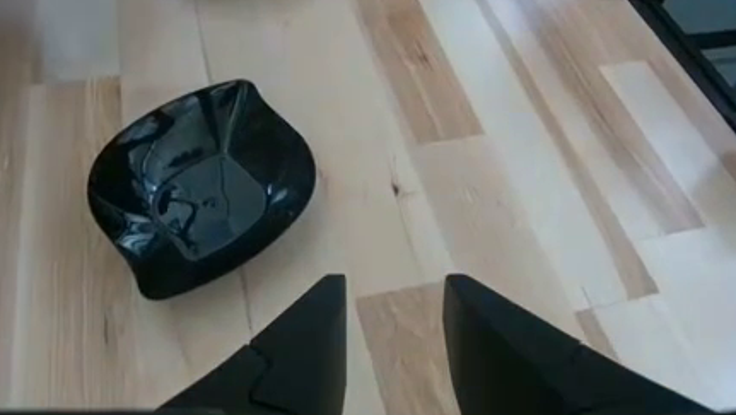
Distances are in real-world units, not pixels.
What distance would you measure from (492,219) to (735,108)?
0.17 meters

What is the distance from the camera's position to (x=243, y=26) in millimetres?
313

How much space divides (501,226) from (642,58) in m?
0.16

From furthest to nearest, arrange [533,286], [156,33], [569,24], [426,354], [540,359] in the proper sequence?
[569,24]
[156,33]
[533,286]
[426,354]
[540,359]

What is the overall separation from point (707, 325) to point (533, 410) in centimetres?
21.5

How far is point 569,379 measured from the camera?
0.216 feet

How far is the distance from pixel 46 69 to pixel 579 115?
0.28 metres

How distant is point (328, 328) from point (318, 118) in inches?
8.31

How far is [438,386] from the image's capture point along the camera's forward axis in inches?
8.37

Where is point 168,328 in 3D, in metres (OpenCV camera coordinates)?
(-0.078, 0.047, 0.212)

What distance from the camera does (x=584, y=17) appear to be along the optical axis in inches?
13.88

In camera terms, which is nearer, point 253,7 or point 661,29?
point 253,7

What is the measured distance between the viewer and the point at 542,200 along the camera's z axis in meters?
0.27

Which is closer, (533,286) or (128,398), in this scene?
(128,398)

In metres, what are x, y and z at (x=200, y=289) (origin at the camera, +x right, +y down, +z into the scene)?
(-0.068, 0.033, 0.223)

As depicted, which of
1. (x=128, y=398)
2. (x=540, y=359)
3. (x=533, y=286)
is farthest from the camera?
(x=533, y=286)

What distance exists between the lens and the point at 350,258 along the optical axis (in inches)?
9.41

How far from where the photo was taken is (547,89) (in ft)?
1.02

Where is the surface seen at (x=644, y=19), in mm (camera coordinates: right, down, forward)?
(177, -121, 359)

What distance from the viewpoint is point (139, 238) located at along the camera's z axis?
20.5 cm

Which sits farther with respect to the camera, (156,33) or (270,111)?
(156,33)

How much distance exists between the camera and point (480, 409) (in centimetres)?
8.7

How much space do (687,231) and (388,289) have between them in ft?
0.49
